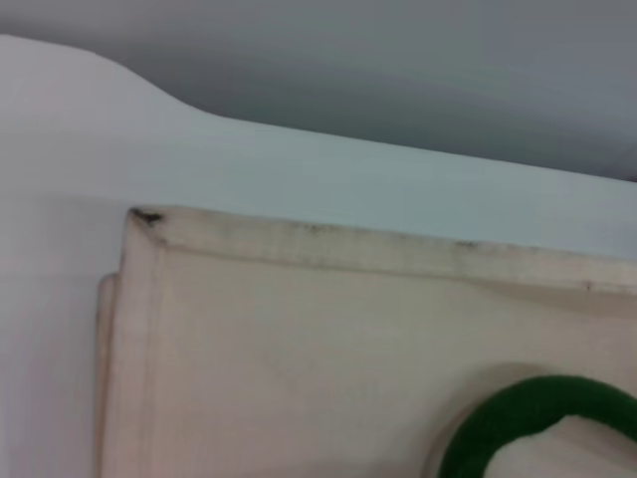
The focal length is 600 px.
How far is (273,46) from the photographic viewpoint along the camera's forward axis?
0.878ft

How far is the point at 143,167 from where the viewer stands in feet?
0.762

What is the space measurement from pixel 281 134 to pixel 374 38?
0.194ft

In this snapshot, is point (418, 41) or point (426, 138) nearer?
point (418, 41)

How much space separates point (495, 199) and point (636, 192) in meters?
0.112

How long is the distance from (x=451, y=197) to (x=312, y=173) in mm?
74

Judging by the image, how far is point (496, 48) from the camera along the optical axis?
279mm

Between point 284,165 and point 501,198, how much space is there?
118mm

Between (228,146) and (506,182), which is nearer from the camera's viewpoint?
(228,146)

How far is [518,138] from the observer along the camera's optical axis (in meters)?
0.342

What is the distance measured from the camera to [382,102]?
12.05 inches

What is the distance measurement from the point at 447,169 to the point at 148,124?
14.6 cm

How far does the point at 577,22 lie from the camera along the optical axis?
0.268 meters

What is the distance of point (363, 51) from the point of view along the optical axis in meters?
0.274

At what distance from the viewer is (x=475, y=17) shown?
10.32 inches

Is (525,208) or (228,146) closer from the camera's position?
(228,146)

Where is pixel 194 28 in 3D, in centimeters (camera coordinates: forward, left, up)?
(25.5, 4.9, 8.9)

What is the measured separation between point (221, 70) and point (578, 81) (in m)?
0.175

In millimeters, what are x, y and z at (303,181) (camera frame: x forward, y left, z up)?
(260, 4, 26)

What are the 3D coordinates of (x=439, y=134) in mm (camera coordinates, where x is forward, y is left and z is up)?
(334, -70, 59)

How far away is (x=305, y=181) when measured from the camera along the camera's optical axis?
26.1cm
